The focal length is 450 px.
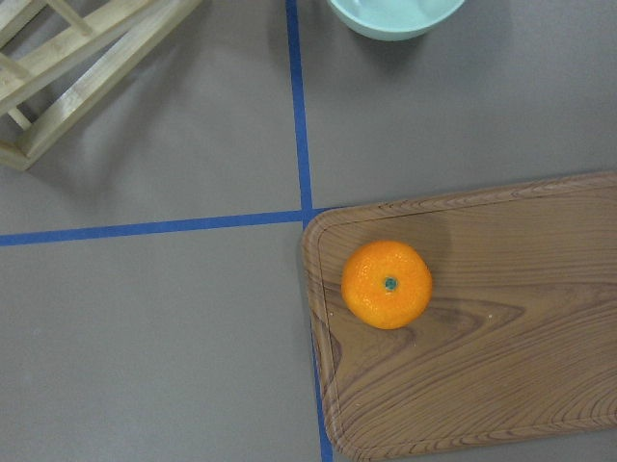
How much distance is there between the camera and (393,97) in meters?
0.408

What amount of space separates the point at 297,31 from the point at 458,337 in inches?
12.23

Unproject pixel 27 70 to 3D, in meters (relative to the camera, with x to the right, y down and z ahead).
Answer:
(-0.209, -0.121, 0.332)

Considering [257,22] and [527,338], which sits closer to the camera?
[527,338]

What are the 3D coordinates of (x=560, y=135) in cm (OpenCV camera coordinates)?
(22.6, -8.9, 40.2)

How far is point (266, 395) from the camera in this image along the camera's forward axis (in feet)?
1.304

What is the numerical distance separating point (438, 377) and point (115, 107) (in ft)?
1.237

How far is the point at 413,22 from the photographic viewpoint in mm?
403

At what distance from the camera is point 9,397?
1.323ft

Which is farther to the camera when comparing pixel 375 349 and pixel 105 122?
pixel 105 122

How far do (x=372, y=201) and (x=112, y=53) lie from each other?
26.7 cm

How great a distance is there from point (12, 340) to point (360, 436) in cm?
32.3

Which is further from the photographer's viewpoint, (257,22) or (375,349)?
(257,22)

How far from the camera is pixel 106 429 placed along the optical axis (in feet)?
1.311

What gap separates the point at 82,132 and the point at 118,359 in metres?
0.210

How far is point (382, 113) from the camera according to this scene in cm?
40.8

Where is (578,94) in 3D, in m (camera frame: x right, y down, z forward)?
(0.244, -0.126, 0.403)

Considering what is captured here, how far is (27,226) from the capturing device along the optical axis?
0.410 metres

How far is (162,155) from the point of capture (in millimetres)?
411

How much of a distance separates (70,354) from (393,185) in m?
0.329

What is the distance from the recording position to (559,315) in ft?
1.260
